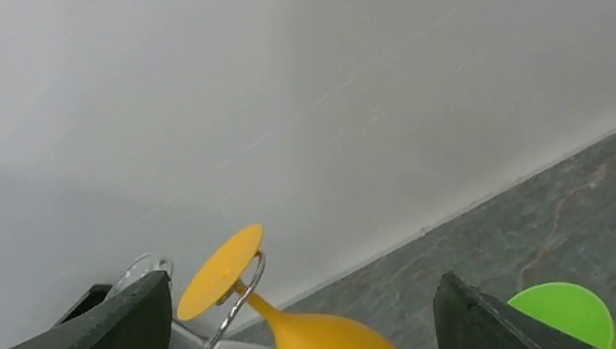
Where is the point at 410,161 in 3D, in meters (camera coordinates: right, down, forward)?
(0.136, -0.016, 0.737)

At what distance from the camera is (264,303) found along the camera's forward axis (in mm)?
345

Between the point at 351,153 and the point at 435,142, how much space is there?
10.8 cm

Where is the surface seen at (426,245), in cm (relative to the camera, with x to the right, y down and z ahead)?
(15.9, 9.6, 74.4)

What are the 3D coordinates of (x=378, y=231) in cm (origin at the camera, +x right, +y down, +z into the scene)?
(10.2, 8.2, 80.0)

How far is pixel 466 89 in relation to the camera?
679 mm

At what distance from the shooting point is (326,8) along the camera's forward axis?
2.057 ft

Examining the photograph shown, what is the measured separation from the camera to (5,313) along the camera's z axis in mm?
895

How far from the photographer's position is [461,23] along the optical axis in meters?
0.636

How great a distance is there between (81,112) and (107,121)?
32 millimetres

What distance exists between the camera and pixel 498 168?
2.422 feet

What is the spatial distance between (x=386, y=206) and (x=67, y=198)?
44.5cm

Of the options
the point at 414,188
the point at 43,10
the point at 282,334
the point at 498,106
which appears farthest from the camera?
the point at 414,188

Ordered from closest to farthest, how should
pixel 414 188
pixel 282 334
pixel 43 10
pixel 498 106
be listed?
pixel 282 334
pixel 43 10
pixel 498 106
pixel 414 188

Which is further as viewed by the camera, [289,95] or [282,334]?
[289,95]

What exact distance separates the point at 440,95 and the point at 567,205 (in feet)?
0.644

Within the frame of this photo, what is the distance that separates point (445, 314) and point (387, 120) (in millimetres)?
581

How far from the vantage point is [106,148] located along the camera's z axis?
726mm

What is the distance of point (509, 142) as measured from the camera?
719mm

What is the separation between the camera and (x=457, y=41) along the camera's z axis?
2.123ft

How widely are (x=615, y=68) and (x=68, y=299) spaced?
843 mm

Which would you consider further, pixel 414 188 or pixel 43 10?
pixel 414 188
